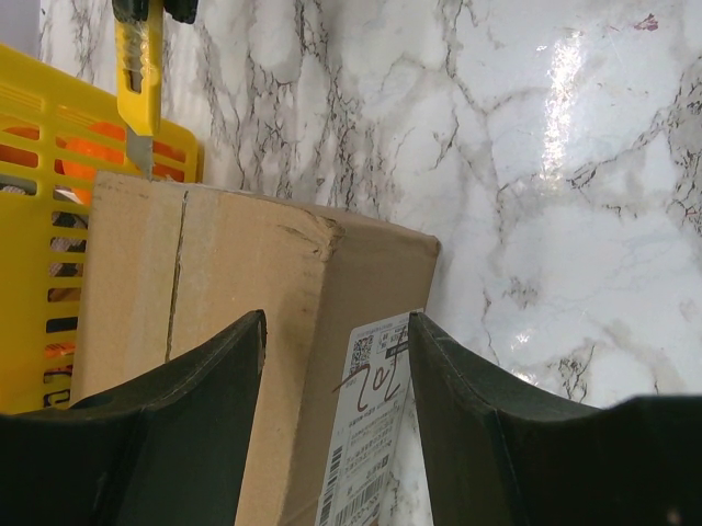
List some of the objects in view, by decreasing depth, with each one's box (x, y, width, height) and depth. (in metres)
1. yellow plastic basket: [0, 45, 197, 368]; 0.236 m
2. brown cardboard box: [72, 173, 367, 353]; 0.195 m

